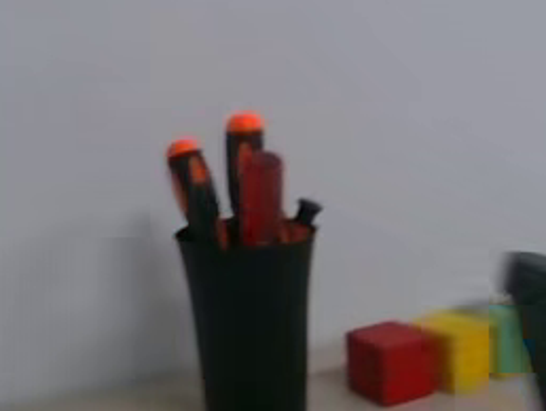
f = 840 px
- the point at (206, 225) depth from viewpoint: 470 mm
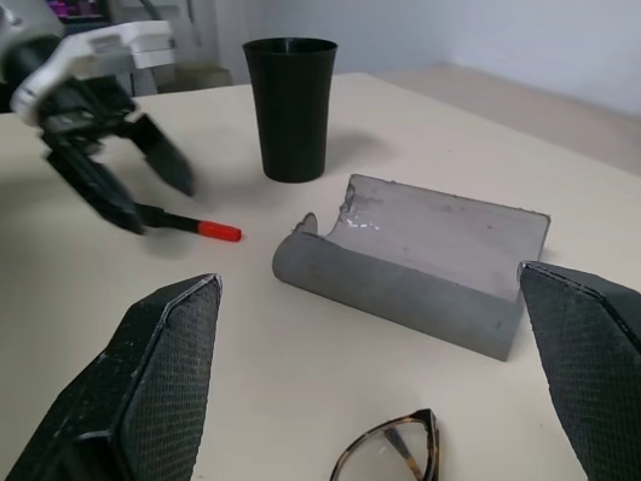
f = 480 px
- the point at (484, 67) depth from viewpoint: 810 mm
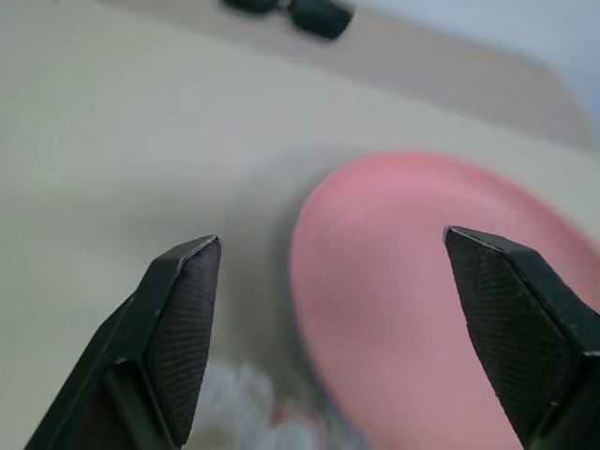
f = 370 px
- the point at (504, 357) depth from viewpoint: 74 mm
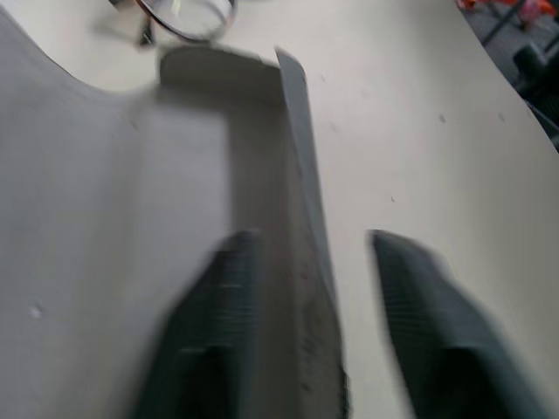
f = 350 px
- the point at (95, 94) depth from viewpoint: 141 mm
